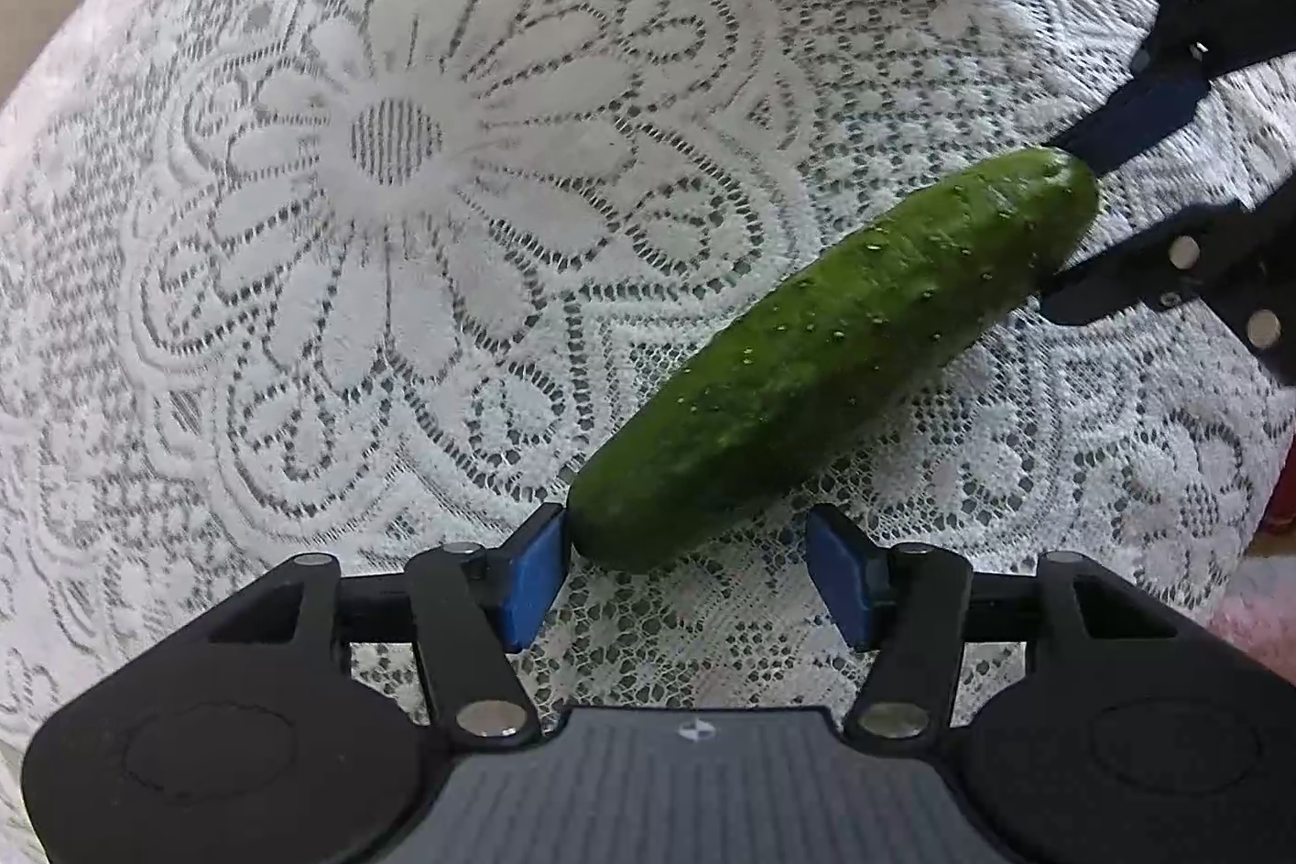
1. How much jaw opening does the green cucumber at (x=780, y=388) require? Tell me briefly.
The physical width of the green cucumber at (x=780, y=388) comes out to 3.3 cm.
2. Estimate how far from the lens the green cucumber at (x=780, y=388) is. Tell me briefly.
The green cucumber at (x=780, y=388) has a depth from the camera of 13.4 cm.
